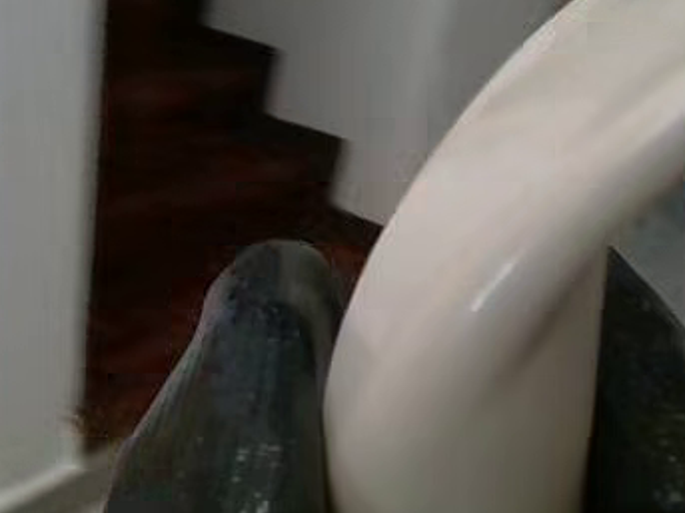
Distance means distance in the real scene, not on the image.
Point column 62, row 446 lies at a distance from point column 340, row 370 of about 107.7 cm.
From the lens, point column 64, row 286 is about 94.7 cm away.
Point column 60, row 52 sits 84.3 cm from the camera.
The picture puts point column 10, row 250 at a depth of 87.1 cm.
